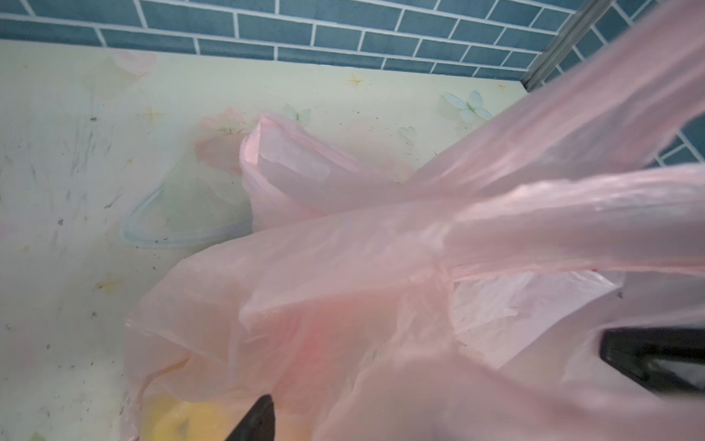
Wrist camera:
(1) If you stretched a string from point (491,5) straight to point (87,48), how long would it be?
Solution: Measured point to point, point (491,5) and point (87,48) are 26.5 inches apart.
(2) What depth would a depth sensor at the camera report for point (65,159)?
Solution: In camera coordinates, point (65,159) has a depth of 12.7 inches.
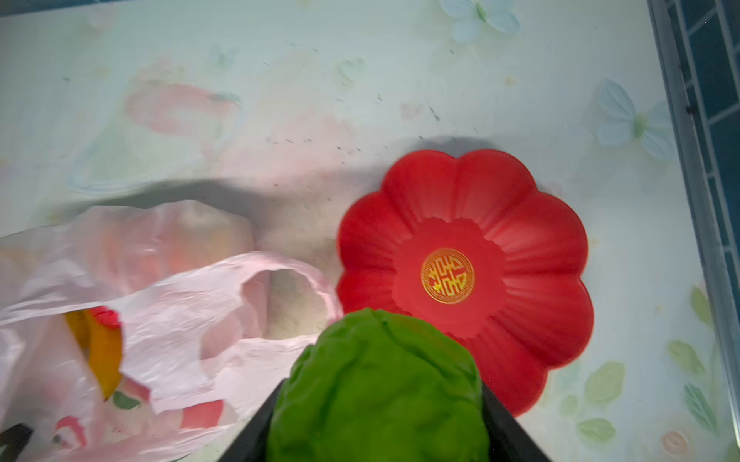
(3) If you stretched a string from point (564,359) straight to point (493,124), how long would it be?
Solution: Measured point to point, point (564,359) and point (493,124) are 10.3 inches apart.
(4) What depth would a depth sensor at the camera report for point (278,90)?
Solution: In camera coordinates, point (278,90) has a depth of 14.5 inches.
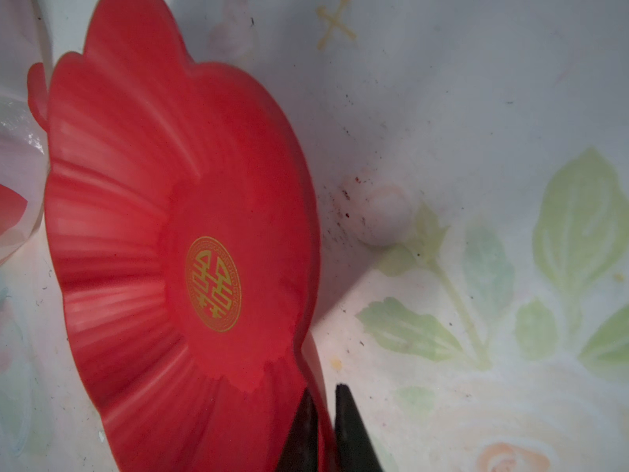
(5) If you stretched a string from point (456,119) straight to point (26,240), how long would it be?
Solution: Measured point to point, point (456,119) and point (26,240) are 17.0 inches apart.
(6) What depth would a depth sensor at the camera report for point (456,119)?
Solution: In camera coordinates, point (456,119) has a depth of 4.8 inches.
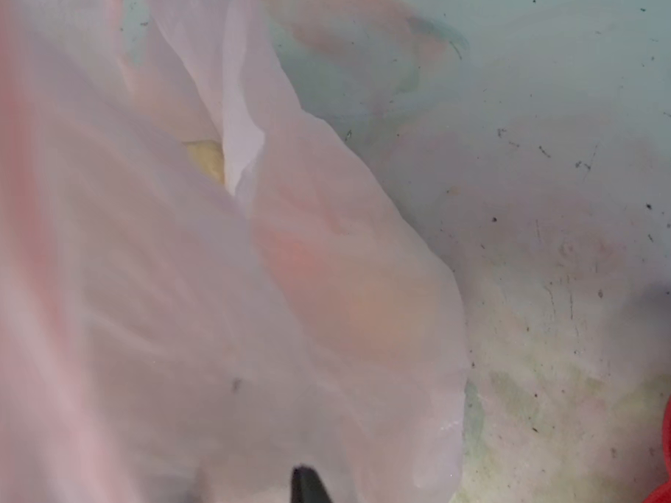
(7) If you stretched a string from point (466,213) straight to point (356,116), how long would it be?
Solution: Measured point to point, point (466,213) and point (356,116) are 4.2 inches apart.
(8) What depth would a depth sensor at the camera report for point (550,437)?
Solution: In camera coordinates, point (550,437) has a depth of 13.7 inches.
